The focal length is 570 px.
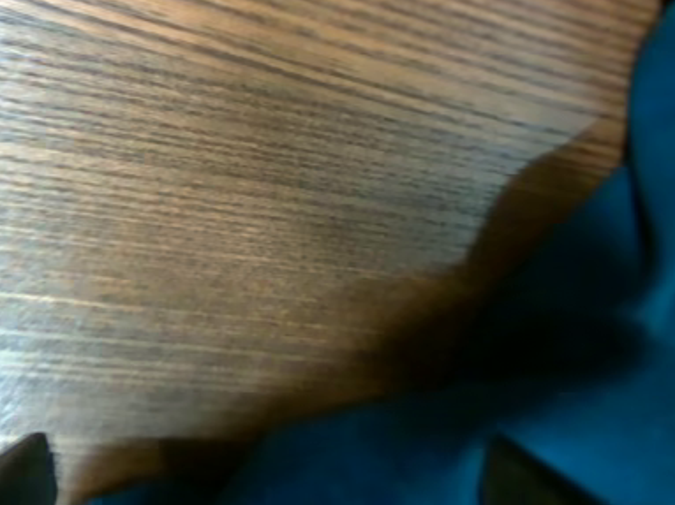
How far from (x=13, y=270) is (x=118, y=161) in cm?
3.2

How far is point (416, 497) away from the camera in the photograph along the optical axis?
11.2cm

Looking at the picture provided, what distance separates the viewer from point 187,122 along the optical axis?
0.376 feet

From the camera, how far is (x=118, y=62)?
0.352ft

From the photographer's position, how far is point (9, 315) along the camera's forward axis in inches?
4.56

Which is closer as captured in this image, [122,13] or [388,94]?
[122,13]

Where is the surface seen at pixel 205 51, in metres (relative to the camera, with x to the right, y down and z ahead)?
(-0.026, -0.040, 0.112)

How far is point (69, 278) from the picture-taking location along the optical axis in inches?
4.61

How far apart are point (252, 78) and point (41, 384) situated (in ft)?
0.271

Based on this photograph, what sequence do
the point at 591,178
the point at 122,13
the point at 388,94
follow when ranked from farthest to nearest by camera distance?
1. the point at 591,178
2. the point at 388,94
3. the point at 122,13

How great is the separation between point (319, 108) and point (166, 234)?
0.042 metres

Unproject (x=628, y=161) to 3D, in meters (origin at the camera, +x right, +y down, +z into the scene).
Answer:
(0.070, -0.022, 0.148)

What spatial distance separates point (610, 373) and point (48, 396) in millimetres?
128

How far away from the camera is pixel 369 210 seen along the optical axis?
132mm

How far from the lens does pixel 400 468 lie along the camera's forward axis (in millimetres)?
116

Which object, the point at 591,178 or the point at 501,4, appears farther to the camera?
the point at 591,178

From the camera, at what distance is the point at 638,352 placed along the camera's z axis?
14.2 centimetres

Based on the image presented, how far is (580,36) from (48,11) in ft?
0.368

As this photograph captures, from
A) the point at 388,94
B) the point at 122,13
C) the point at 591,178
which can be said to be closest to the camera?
the point at 122,13

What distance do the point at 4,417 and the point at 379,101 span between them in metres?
0.110

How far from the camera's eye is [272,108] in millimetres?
119

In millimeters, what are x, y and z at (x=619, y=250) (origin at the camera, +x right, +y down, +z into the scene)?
(68, 0, 147)
